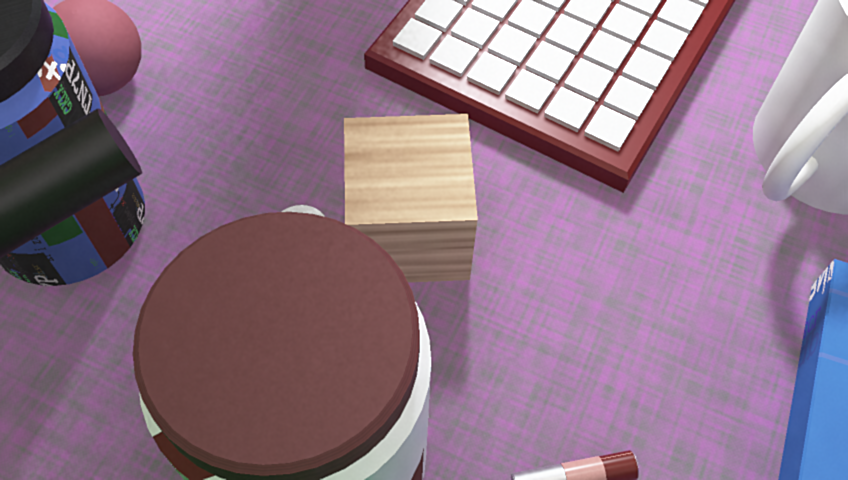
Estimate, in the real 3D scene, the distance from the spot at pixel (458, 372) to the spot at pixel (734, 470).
around 10.6 centimetres
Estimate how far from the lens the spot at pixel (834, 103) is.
around 31.4 centimetres
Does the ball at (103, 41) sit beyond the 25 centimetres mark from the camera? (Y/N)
Y
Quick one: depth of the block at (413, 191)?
around 33.1 centimetres
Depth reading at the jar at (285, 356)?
around 22.8 centimetres
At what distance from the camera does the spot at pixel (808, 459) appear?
around 30.7 centimetres
